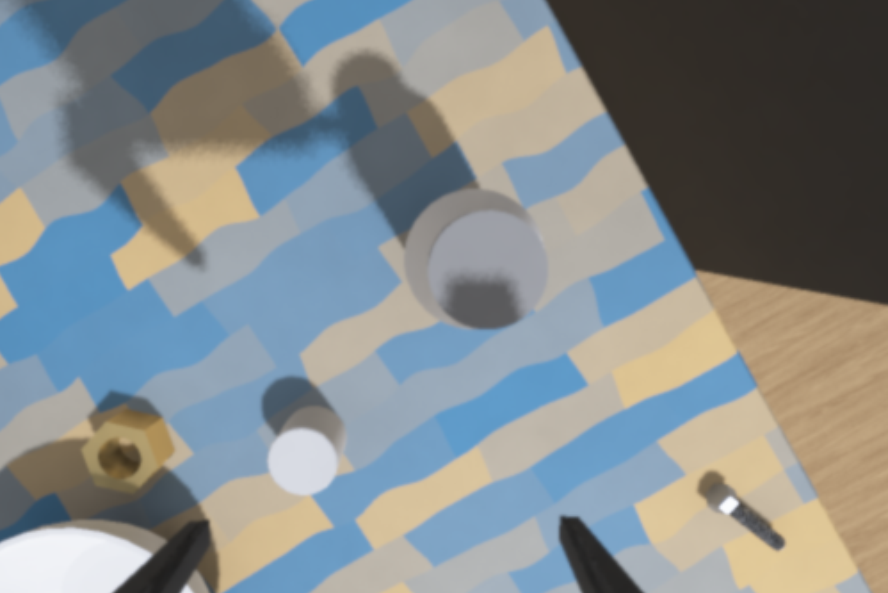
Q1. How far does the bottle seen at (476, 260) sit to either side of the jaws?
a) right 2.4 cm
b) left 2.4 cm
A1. a

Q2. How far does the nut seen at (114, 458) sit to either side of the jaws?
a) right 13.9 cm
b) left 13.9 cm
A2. b

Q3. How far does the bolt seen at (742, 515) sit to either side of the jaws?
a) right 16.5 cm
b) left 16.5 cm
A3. a

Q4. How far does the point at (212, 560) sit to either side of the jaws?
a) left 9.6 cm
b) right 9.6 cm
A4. a

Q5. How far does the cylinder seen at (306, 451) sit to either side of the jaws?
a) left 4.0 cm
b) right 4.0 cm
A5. a

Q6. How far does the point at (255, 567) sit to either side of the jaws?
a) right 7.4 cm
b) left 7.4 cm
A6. b

